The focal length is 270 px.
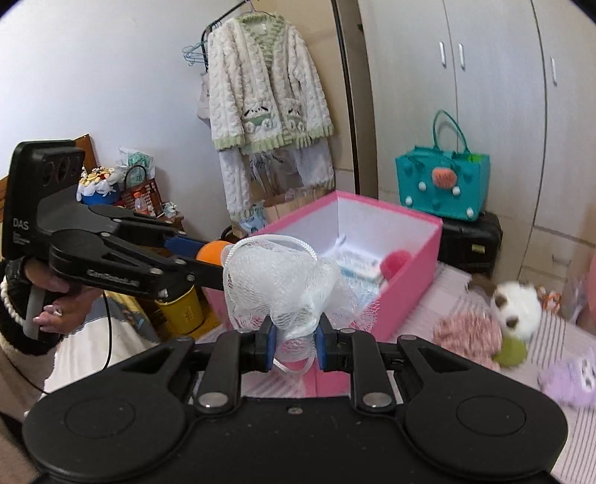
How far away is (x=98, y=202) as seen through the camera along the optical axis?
42.17 inches

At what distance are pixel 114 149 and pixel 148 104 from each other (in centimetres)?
31.1

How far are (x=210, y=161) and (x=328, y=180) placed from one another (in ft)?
2.508

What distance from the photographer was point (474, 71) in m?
0.647

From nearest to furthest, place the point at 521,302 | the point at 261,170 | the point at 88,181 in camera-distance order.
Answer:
the point at 521,302 < the point at 88,181 < the point at 261,170

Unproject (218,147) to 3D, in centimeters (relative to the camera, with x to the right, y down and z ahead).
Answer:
(-30.2, -44.2, 102.1)

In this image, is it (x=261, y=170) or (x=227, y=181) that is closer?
(x=227, y=181)

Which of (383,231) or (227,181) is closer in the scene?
(383,231)

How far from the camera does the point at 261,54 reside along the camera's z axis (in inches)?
36.73

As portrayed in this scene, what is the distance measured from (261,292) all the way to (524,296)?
13.32 inches

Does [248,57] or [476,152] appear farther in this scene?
[248,57]

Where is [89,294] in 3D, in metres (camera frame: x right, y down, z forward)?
(-0.171, 0.030, 0.185)

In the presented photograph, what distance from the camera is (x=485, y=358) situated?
9.80 inches

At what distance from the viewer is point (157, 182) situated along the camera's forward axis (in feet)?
4.741

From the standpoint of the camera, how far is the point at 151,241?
0.758 feet

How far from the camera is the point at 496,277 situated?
97.2cm

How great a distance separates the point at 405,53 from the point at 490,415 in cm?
115.1

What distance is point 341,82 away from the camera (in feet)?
3.650

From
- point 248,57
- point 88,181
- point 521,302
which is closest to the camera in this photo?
point 521,302

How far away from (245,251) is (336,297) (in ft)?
0.178

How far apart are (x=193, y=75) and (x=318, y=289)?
5.611ft

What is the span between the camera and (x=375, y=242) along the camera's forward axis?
0.472m

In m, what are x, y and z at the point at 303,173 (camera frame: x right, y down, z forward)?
(0.049, -0.443, 1.417)
